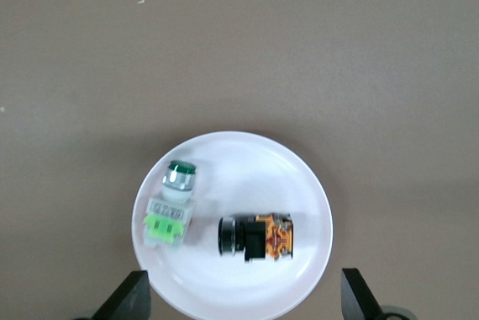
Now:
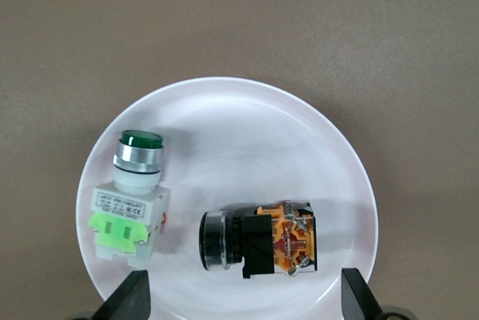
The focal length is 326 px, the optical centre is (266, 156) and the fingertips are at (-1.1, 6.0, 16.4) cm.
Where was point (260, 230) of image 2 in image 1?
[257, 231]
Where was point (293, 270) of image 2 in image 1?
[277, 257]
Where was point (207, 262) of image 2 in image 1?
[223, 250]
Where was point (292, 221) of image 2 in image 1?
[278, 225]
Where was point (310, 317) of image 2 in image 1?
[287, 291]
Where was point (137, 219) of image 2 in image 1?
[177, 220]
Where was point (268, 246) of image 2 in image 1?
[262, 241]
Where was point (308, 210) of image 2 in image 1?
[289, 219]
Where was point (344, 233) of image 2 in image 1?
[311, 235]
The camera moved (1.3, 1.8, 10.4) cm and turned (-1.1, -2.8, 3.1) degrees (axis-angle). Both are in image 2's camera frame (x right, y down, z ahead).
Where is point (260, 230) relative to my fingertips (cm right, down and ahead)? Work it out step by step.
Same point in image 1: (257, 231)
Lens distortion: small
With the camera's turn undone = (257, 231) rotated by (1.1, 2.8, -3.1) degrees = (277, 224)
Shift in x = 277 - 260 = 17 px
Pixels from centre = 277 - 266 = 11 px
Depth = (focal length * move right - pixels from centre * move ahead) / shift = (326 * 1.3 - 11 * 10.4) / 17 = (423.8 - 114.4) / 17 = 309.4 / 17 = 18.2 cm
Right of the camera = (x - centre x) * depth / focal length = (260 - 266) * 18.2 / 326 = -0.3 cm
Down from the camera = (y - centre y) * depth / focal length = (230 - 156) * 18.2 / 326 = 4.1 cm
Offset = (right, down, depth) - fingertips = (-0.3, 4.1, 18.2) - (-1.1, 6.0, 16.4) = (0.8, -1.9, 1.8) cm
Is that point where the fingertips would close? no
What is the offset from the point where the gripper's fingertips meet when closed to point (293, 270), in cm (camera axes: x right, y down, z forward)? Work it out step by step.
Same point in image 1: (277, 257)
Lens distortion: small
With the camera's turn undone = (277, 257) rotated by (1.1, 2.8, -3.1) degrees = (298, 249)
Shift in y = 249 - 270 = -21 px
Pixels from centre = 249 - 156 = 93 px
Depth = (focal length * move down - pixels from centre * move ahead) / shift = (326 * 1.8 - 93 * 10.4) / (-21) = (586.8 - 967.2) / (-21) = -380.4 / (-21) = 18.1 cm
Right of the camera = (x - centre x) * depth / focal length = (293 - 266) * 18.1 / 326 = 1.5 cm
Down from the camera = (y - centre y) * depth / focal length = (270 - 156) * 18.1 / 326 = 6.3 cm
Offset = (right, down, depth) - fingertips = (1.5, 6.3, 18.1) - (-1.1, 6.0, 16.4) = (2.6, 0.3, 1.7) cm
Is that point where the fingertips would close? no
